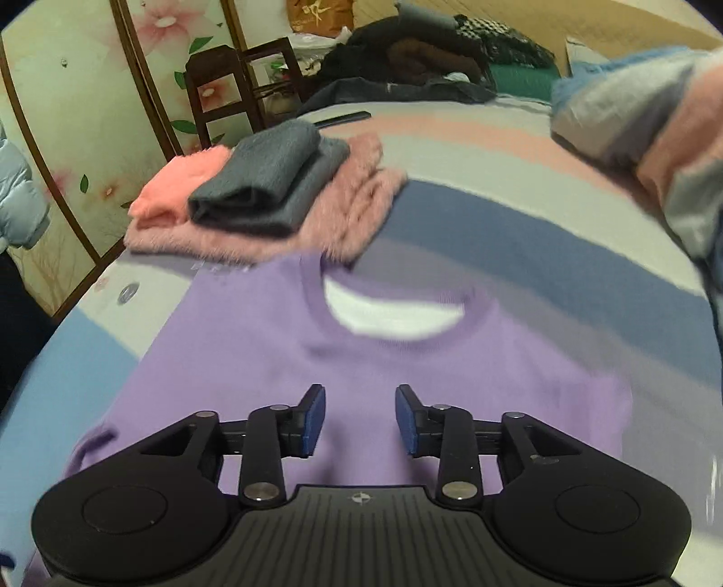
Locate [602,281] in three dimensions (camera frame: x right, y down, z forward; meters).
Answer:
(0.247, -0.034, 0.280)

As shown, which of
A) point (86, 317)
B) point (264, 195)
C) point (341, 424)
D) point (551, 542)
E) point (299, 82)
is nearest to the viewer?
point (551, 542)

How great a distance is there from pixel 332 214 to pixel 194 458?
0.976 ft

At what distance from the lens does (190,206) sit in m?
0.36

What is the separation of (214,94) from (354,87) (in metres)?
1.24

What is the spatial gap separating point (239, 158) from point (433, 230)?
0.24 m

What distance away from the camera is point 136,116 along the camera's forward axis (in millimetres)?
1200

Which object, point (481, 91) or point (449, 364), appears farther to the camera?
point (481, 91)

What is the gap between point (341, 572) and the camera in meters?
0.04

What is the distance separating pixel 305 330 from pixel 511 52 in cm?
117.7

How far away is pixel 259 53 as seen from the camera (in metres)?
1.09

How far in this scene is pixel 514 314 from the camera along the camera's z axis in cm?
27.0

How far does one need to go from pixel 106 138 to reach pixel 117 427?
1.66m

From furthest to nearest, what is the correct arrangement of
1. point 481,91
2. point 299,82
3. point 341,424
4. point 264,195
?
point 299,82 → point 481,91 → point 264,195 → point 341,424

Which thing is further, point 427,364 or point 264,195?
point 264,195

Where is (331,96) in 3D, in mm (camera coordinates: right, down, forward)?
(-88, -651, 847)

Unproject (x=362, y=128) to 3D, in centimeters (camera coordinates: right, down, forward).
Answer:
(0.2, -41.6, 66.9)

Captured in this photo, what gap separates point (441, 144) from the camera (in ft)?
1.76

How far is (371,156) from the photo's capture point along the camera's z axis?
14.90 inches

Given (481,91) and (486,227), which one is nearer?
(486,227)

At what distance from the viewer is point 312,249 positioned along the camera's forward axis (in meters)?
0.31

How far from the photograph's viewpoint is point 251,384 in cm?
25.1

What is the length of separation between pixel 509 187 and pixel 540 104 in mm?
584
